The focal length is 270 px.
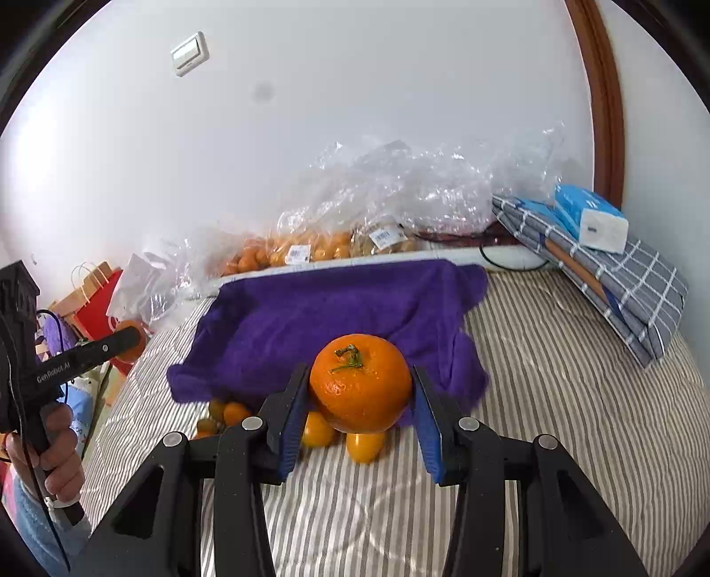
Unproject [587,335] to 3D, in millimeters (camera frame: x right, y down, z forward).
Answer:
(259, 39, 231)

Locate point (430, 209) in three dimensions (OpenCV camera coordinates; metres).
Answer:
(0.110, -0.145, 0.404)

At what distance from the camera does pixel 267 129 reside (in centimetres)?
42.8

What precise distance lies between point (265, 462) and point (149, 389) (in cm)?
42.0

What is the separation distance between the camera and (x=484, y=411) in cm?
21.2

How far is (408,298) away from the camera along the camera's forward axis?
33.4cm

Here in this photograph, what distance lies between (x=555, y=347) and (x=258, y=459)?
0.293 meters

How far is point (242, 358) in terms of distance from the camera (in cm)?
33.2

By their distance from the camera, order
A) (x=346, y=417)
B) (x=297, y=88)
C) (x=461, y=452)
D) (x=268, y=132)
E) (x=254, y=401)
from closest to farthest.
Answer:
(x=461, y=452), (x=346, y=417), (x=254, y=401), (x=297, y=88), (x=268, y=132)

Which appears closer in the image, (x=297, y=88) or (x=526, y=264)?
(x=526, y=264)

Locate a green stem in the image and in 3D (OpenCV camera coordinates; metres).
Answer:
[354, 360], at (-0.002, 0.022, 0.102)

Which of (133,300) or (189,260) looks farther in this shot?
(133,300)

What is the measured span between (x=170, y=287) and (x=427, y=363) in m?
0.445

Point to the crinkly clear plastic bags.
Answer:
[310, 248]

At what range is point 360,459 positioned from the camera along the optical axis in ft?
0.638

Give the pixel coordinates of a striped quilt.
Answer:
[554,377]

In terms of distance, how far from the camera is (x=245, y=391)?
9.67 inches

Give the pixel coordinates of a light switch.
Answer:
(191, 54)

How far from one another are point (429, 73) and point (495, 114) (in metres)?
0.139

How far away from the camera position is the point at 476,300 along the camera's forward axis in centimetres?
31.8

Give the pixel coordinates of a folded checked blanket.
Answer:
(621, 284)

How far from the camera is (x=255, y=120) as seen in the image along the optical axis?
1.362 feet
